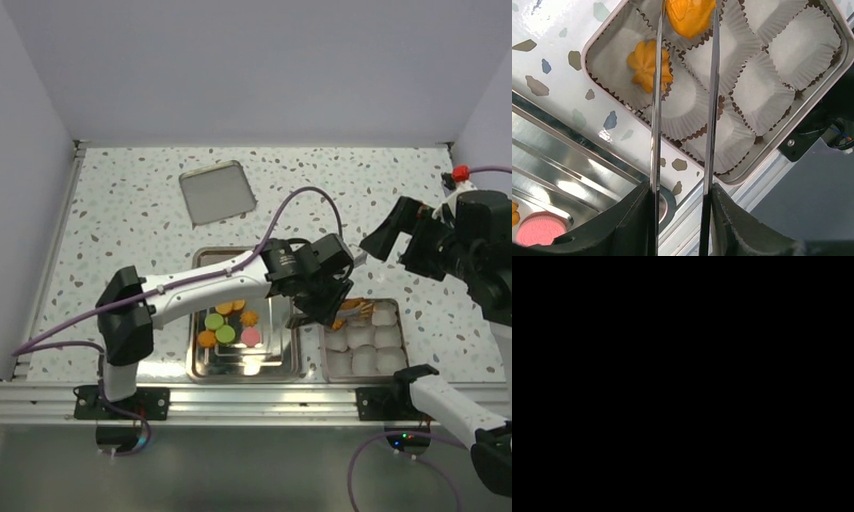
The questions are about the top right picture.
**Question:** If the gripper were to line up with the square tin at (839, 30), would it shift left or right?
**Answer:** To center on the square tin at (839, 30), the arm must translate right.

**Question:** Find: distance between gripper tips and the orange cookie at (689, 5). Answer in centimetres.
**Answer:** The separation between the fingertips and the orange cookie at (689, 5) measures 12.5 centimetres.

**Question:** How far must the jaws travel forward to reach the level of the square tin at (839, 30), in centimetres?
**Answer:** Moving straight along its axis, the tool tip reaches the level of the square tin at (839, 30) after 15.6 centimetres.

